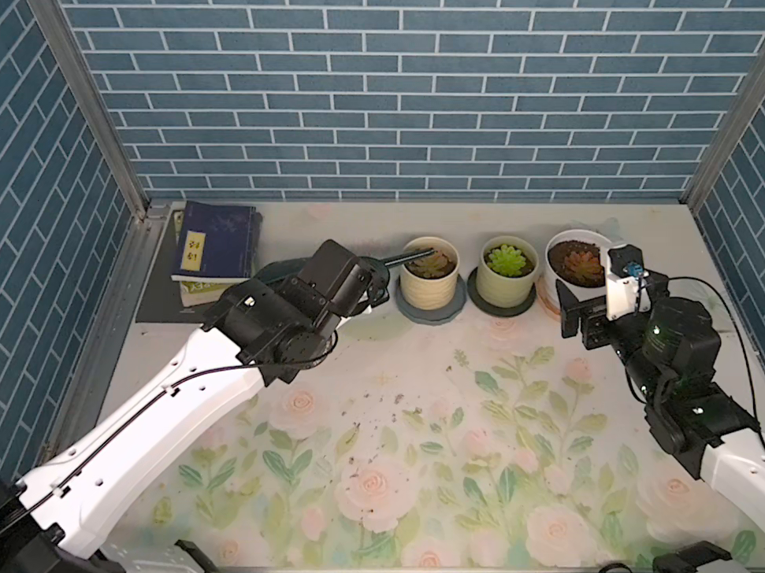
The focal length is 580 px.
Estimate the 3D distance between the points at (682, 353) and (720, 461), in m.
0.11
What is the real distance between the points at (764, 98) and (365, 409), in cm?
89.1
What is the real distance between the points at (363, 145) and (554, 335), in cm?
51.9
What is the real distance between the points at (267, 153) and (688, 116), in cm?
82.5
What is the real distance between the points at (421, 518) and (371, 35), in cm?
76.4
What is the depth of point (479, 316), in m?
1.05
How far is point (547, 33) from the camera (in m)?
0.97
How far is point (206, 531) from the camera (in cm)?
82.2
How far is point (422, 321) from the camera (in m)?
1.04
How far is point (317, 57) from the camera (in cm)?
100.8
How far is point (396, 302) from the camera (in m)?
1.06
